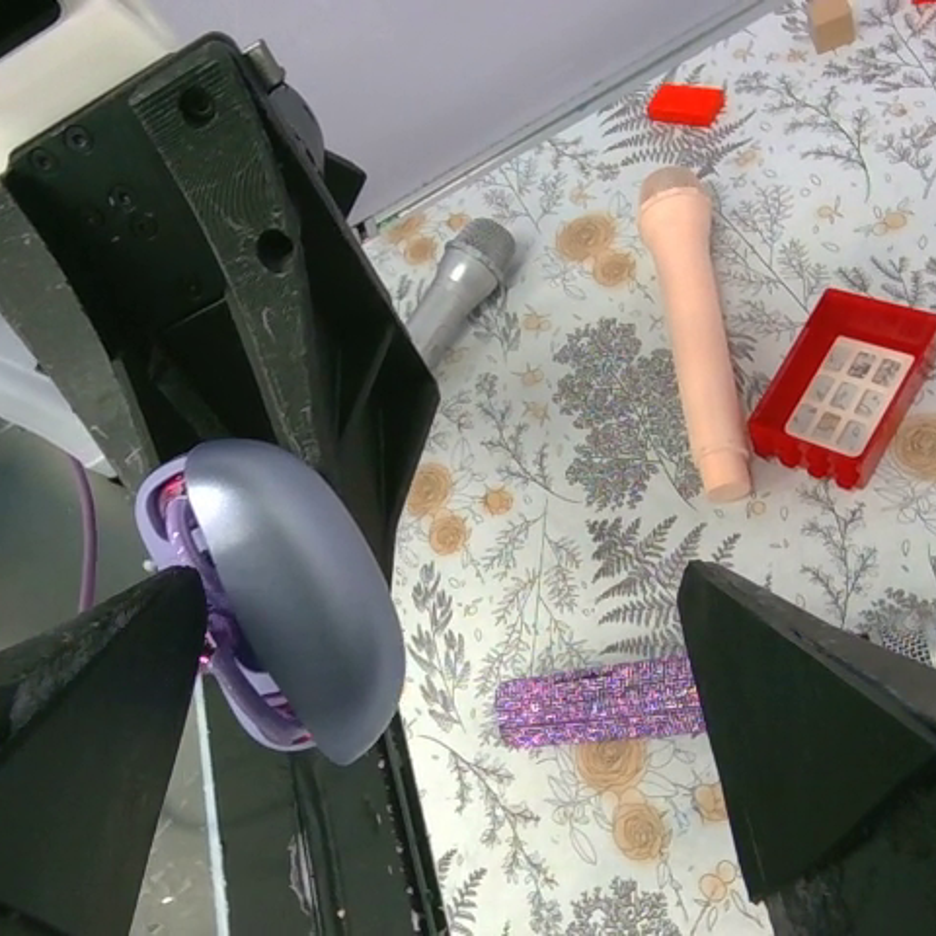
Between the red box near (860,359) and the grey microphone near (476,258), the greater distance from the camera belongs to the grey microphone.
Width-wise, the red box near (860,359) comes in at 7 centimeters.
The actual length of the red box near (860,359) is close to 10 centimeters.
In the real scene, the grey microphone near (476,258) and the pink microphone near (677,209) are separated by 14 centimeters, point to point.
